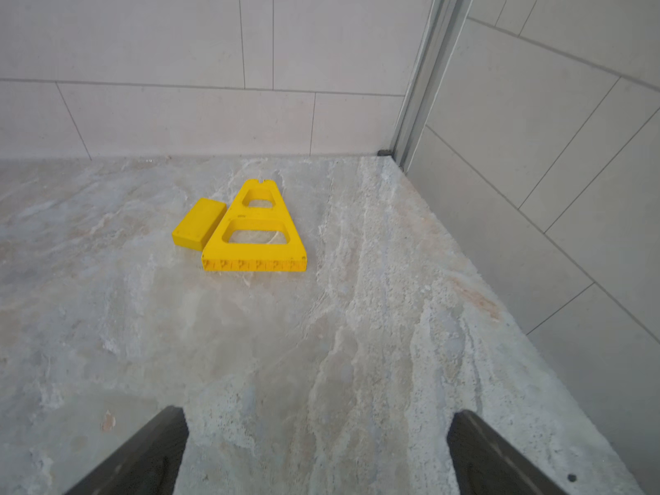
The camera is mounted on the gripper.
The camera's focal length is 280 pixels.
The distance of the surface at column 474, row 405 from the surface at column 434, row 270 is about thirteen centimetres.
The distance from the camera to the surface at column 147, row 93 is thirty-five centimetres.
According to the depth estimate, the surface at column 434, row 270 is thirty centimetres from the camera.
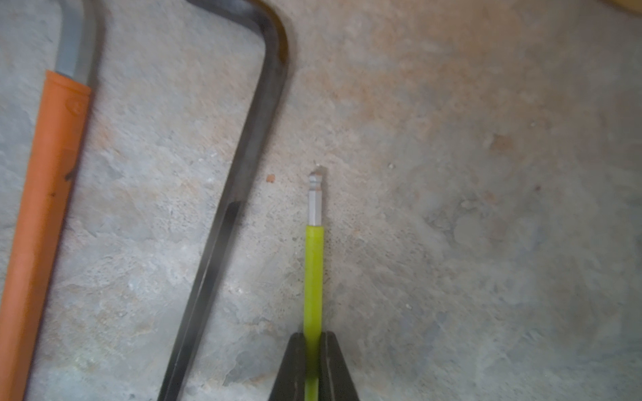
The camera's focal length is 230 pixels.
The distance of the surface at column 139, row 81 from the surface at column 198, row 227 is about six centimetres.
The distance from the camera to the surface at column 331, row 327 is ten centimetres.
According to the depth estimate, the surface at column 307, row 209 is nine centimetres from the camera.
